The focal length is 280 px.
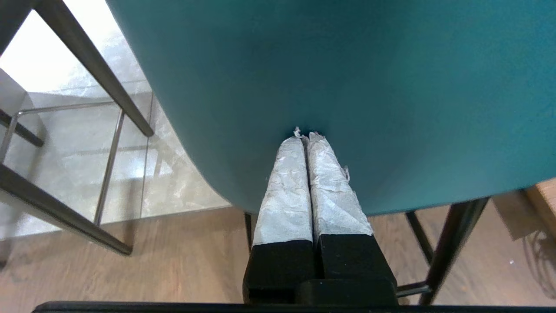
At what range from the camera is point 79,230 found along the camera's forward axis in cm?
61.0

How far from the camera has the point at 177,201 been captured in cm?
90.0

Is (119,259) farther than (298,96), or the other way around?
(119,259)

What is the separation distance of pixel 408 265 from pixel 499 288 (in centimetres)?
23.8

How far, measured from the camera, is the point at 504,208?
876mm

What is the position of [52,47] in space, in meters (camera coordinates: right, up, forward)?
(-1.044, 0.529, 1.291)

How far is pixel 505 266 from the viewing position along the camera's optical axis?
2.587 ft

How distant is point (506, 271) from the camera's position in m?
0.782

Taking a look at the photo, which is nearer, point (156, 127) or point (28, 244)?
point (28, 244)

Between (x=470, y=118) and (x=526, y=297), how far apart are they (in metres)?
0.909

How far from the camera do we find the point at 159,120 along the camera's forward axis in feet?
3.516

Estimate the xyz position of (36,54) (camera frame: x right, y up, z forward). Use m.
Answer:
(-1.095, 0.484, 1.263)

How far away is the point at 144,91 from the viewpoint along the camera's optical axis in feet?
3.767

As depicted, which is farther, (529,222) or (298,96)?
(529,222)

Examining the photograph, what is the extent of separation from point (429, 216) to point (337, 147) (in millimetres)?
852

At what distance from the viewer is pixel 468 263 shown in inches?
31.30

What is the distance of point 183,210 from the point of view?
0.886m

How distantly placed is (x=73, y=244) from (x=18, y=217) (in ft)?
0.713

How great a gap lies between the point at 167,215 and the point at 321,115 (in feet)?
2.776

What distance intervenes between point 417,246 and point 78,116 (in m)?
1.272

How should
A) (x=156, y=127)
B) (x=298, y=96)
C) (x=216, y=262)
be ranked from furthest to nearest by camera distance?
(x=156, y=127), (x=216, y=262), (x=298, y=96)

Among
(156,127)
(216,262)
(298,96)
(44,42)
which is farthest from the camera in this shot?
(44,42)

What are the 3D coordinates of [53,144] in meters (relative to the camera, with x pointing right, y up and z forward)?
(-0.813, 0.064, 1.009)
